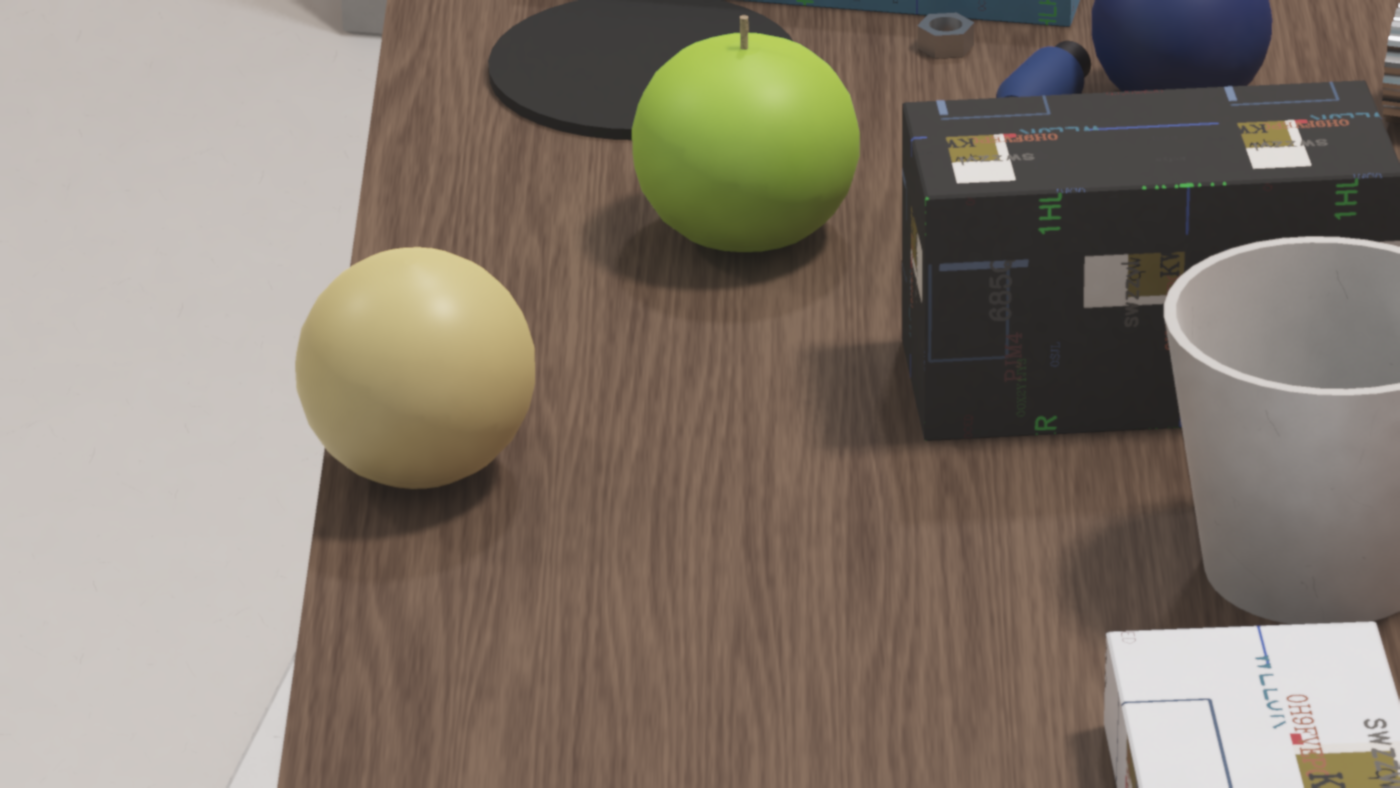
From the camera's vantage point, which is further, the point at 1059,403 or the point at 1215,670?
the point at 1059,403

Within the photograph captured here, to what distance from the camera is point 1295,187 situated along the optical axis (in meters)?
1.47

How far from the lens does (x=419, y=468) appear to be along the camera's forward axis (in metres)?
1.46

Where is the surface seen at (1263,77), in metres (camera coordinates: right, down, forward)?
(0.180, -0.101, 1.703)

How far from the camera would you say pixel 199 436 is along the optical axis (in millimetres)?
2729

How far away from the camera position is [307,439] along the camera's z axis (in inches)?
107.28

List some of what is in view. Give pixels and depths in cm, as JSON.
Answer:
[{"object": "box", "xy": [1106, 236], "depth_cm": 147.7}, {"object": "cup", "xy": [1289, 448], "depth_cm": 138.1}]

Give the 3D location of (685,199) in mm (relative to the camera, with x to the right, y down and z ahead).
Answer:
(-4, -58, 1577)

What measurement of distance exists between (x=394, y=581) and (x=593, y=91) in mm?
293

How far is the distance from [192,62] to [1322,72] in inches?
58.69

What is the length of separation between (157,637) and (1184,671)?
1276mm

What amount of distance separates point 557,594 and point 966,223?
0.15 meters

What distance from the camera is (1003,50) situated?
5.655 ft

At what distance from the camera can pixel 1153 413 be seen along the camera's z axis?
1506 mm

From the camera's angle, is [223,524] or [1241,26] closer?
[1241,26]

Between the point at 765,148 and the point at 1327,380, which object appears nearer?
the point at 1327,380

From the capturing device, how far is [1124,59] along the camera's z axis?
165.6 centimetres

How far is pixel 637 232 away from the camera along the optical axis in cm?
161.8
